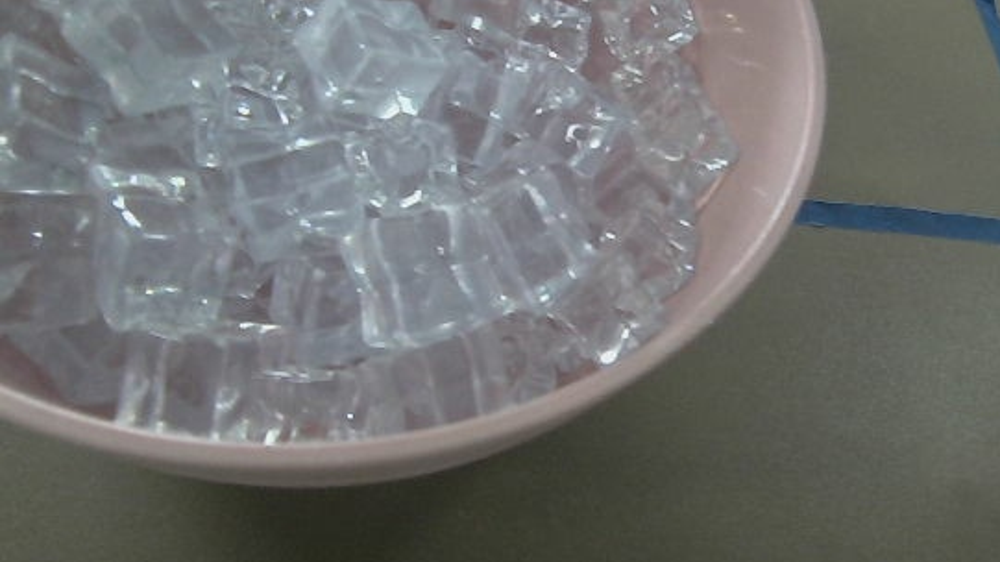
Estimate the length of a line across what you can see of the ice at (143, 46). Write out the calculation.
True span: about 2.7 cm
Edges: (104, 76), (202, 3)
Span in the image = sqrt((202 - 104)^2 + (76 - 3)^2) = 122 px
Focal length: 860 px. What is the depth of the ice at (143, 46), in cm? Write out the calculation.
Depth = focal length * true span / span in the image = 860 * 2.7 / 122 = 19.0 cm
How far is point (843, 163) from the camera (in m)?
0.302
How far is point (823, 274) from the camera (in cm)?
27.4
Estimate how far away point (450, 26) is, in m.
0.221
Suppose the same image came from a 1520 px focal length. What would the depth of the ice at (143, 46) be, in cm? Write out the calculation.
Depth = focal length * true span / span in the image = 1520 * 2.7 / 122 = 33.6 cm
